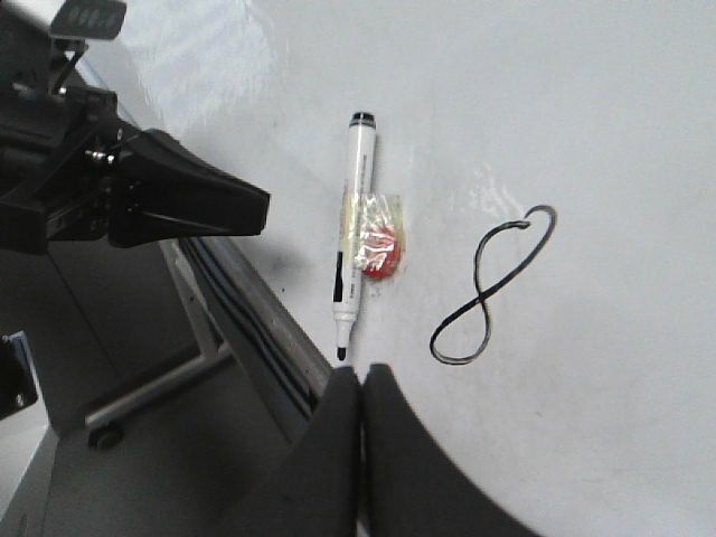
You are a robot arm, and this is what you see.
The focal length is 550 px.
The depth of pixel <38, 120> is twenty-five centimetres.
Pixel <186, 319> appears at a camera distance of one hundred thirty-one centimetres.
The photo places pixel <83, 449> at a depth of one hundred twenty-nine centimetres.
